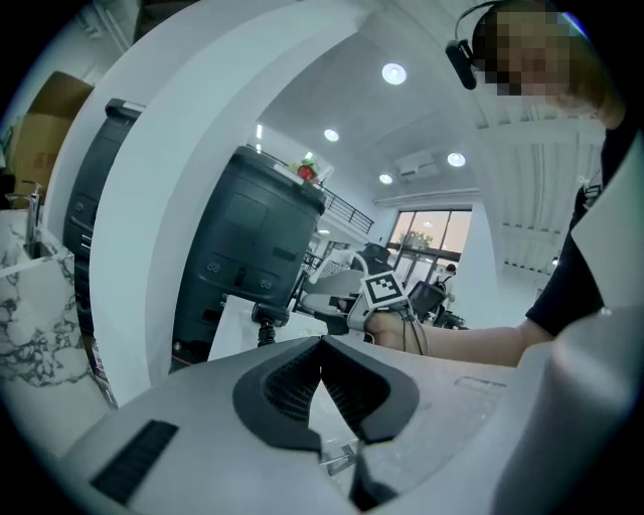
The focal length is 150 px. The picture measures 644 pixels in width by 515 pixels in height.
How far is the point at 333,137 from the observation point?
457.3cm

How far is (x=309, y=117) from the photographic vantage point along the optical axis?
3.988m

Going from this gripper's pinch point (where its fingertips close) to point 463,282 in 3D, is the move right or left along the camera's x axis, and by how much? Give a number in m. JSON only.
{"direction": "right", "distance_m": 3.858}

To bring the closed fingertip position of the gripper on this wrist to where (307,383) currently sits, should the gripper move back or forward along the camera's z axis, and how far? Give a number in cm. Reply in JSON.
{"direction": "back", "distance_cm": 2.5}

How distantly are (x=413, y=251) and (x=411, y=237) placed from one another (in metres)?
0.644

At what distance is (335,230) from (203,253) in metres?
6.222

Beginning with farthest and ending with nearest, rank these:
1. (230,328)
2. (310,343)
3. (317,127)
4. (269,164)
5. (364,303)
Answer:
(317,127) → (269,164) → (230,328) → (364,303) → (310,343)

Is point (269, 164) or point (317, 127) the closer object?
point (269, 164)

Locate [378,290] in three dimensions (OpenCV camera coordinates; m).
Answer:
(0.096, 0.056, 0.246)

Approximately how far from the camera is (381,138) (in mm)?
4021

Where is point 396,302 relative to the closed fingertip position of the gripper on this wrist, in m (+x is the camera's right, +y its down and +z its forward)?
(0.112, 0.019, 0.115)

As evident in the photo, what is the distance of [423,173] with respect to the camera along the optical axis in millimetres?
4481

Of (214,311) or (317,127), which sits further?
(317,127)

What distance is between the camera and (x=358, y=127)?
3.919 metres

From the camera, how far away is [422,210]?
5.425 meters

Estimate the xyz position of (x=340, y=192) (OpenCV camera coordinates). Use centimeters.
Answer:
(78.5, -278.7, 617.1)

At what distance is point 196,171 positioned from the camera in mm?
280

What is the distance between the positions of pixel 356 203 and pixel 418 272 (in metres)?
3.848

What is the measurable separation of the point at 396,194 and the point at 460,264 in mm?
3797

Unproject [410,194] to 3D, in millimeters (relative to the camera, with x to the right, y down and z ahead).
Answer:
(3508, -2526, 5330)

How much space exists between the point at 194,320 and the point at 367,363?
76.8cm

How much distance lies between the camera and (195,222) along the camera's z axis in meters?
0.413

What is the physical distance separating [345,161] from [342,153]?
40.7 centimetres

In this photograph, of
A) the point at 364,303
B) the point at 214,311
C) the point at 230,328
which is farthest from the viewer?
the point at 214,311

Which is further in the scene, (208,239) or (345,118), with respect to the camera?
(345,118)

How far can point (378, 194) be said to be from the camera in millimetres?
6582

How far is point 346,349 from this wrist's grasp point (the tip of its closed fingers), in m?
0.028
